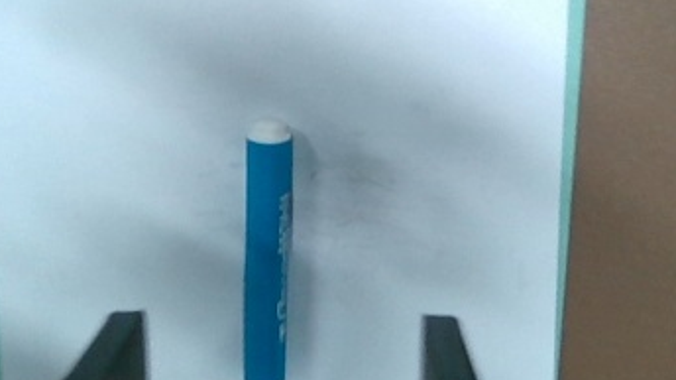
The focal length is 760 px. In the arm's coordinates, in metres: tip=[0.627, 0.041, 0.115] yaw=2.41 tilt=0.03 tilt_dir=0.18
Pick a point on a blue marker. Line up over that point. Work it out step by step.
Blue marker: at (270, 148)
Where the gripper would land: (312, 197)
Error right in the picture ≈ -0.014 m
Error up in the picture ≈ 0.021 m
Picture right, in the arm's axes = (cos(yaw), sin(yaw)) = (cos(2.41), sin(2.41)) = (-0.744, 0.668)
Picture up, in the arm's axes = (-sin(yaw), cos(yaw)) = (-0.668, -0.744)
Move = error right · picture right + error up · picture up = -0.014 · (-0.744, 0.668) + 0.021 · (-0.668, -0.744) = (-0.004, -0.025) m
Goal = tip + move = (0.627, 0.041) + (-0.004, -0.025) = (0.623, 0.016) m
Distance to move = √((-0.004)² + (-0.025)²) = 0.025 m
Lined up to begin with (within 0.02 m)? 0.025 ≥ 0.02, so no
